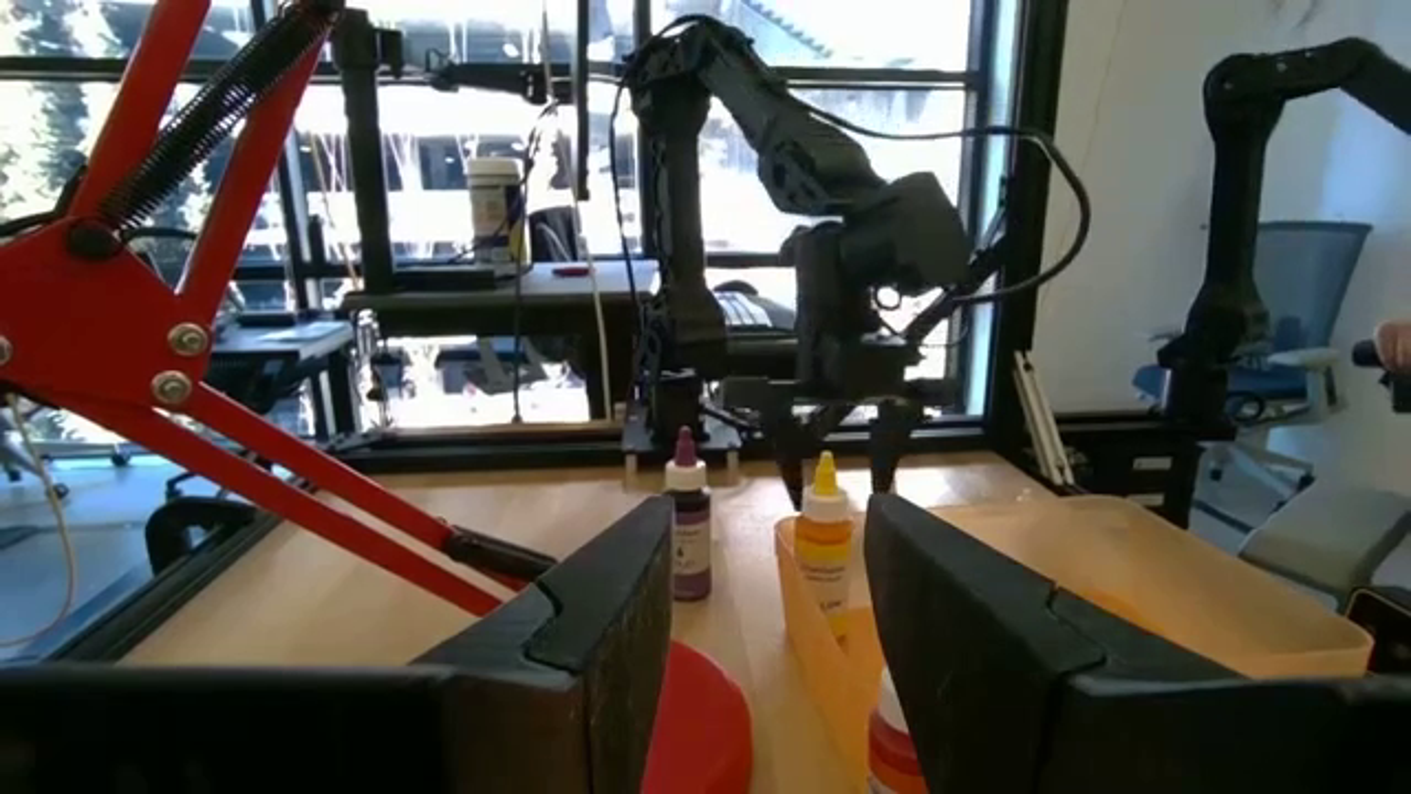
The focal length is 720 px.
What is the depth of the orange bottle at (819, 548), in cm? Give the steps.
Actual span: about 3.5 cm
Opposite edges: (794, 548), (849, 548)
Span in the image = 849 - 794 = 55 px
Depth = focal length * actual span / span in the image = 720 * 3.5 / 55 = 45.8 cm
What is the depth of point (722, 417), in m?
0.781
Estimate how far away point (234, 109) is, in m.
0.202
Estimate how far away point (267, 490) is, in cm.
22.2
